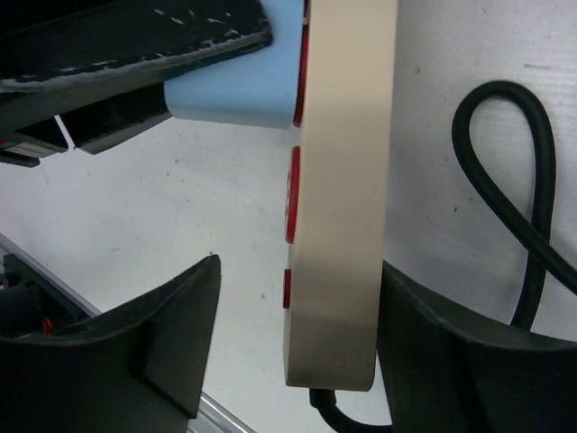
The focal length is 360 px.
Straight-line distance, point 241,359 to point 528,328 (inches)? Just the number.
7.6

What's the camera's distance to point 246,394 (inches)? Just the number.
10.7

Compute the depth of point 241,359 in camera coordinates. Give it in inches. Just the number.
10.5

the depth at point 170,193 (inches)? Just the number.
11.1

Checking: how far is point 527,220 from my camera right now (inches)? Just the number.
6.0

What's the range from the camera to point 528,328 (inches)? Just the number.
6.1

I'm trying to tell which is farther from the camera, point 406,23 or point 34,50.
point 406,23

